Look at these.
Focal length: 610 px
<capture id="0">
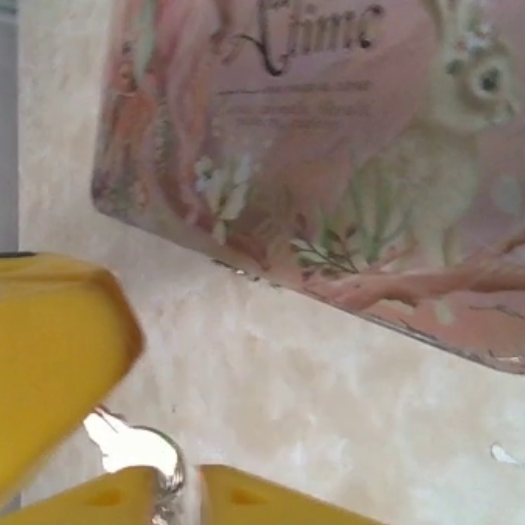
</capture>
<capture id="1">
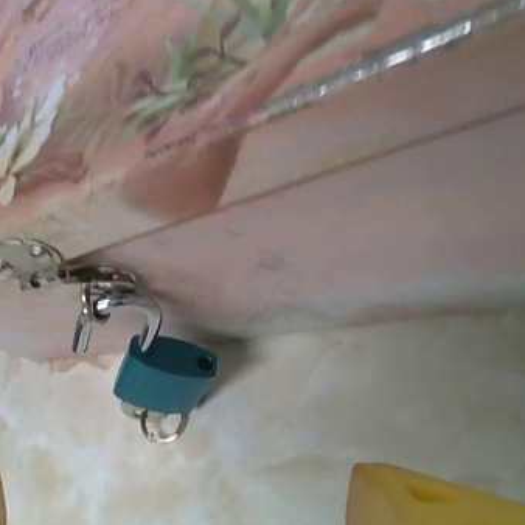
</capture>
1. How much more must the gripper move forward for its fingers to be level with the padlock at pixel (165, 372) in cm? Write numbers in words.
six centimetres
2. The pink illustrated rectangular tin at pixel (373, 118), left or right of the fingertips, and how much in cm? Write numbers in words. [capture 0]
right: five centimetres
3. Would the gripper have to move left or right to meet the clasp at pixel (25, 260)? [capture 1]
left
